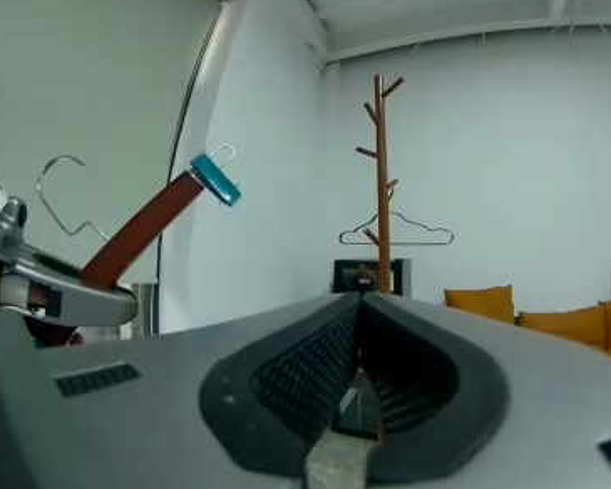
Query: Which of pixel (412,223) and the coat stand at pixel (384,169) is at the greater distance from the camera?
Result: Pixel (412,223).
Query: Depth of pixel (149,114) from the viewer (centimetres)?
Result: Around 104.0 centimetres.
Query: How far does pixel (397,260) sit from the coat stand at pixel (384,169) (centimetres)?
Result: Around 70.3 centimetres.
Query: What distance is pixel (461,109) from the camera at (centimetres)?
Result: Around 139.8 centimetres.
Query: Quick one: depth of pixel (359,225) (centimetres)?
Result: Around 184.2 centimetres.
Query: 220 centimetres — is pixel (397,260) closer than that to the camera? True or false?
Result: True.
